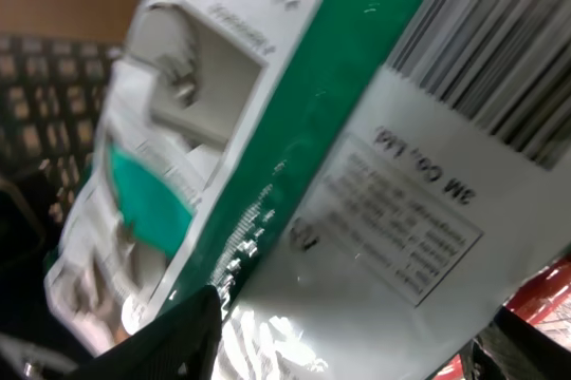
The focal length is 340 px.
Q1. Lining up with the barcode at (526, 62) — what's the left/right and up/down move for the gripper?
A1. Correction is 3.8 cm right and 6.6 cm up.

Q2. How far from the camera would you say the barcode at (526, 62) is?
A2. It's 6.6 cm away.

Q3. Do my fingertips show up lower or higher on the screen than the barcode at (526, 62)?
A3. In the image, the fingertips appear lower than the barcode at (526, 62).

